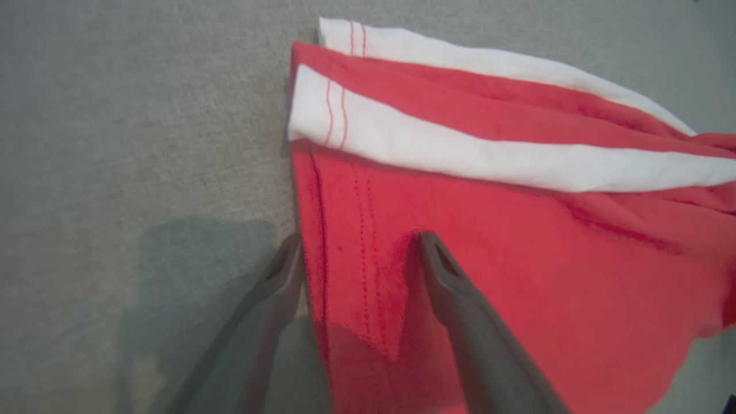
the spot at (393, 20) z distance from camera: 13.0 centimetres
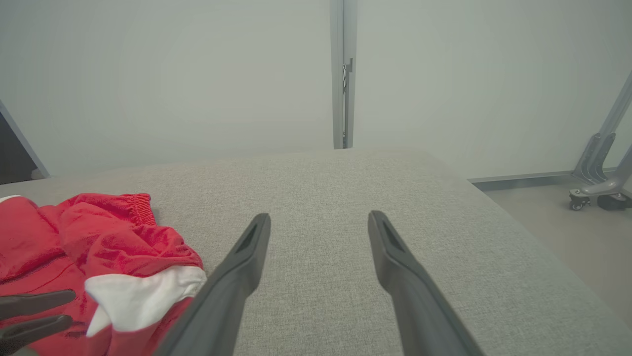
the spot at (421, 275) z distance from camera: 7.5 centimetres
